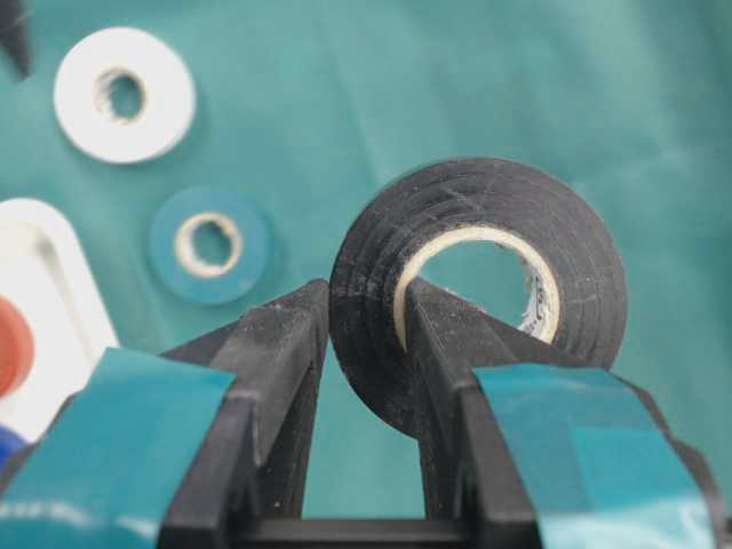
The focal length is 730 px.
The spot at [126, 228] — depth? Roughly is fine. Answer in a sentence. The spot at [126, 228] sits 0.46 m from the camera.
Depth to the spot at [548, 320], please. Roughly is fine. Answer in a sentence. The spot at [548, 320] appears at a camera distance of 0.15 m.
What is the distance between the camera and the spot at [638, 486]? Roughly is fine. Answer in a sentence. The spot at [638, 486] is at a depth of 0.07 m.
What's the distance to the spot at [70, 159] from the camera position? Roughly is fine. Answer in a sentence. From the lens, the spot at [70, 159] is about 0.46 m away.
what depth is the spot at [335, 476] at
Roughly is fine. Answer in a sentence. From where the picture was taken, the spot at [335, 476] is about 0.47 m away.
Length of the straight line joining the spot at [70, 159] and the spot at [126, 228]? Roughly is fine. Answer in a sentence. The distance of the spot at [70, 159] from the spot at [126, 228] is about 0.06 m.
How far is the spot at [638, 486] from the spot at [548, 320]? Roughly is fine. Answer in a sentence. In the real scene, the spot at [638, 486] and the spot at [548, 320] are separated by 0.08 m, point to point.
